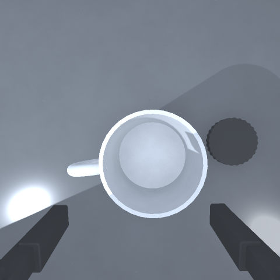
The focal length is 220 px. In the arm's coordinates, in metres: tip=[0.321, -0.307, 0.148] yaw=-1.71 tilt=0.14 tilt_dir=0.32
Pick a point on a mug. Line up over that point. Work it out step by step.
Mug: pixel (149, 164)
Going straight down, the gripper lands at: (145, 176)
Offset right in the image ≈ 0.005 m
Offset up in the image ≈ 0.013 m
Image right, in the arm's axes = (cos(yaw), sin(yaw)) = (cos(-1.71), sin(-1.71)) = (-0.139, -0.990)
Image up, in the arm's axes = (-sin(yaw), cos(yaw)) = (0.990, -0.139)
Move = offset right * image right + offset up * image up = 0.005 * (-0.139, -0.990) + 0.013 * (0.990, -0.139) = (0.012, -0.007) m
Goal = tip + move = (0.321, -0.307) + (0.012, -0.007) = (0.333, -0.314) m
Length of the move = sqrt(0.012^2 + (-0.007)^2) = 0.014 m
Lined up before the move (within 0.02 m)? 0.014 < 0.02, so yes
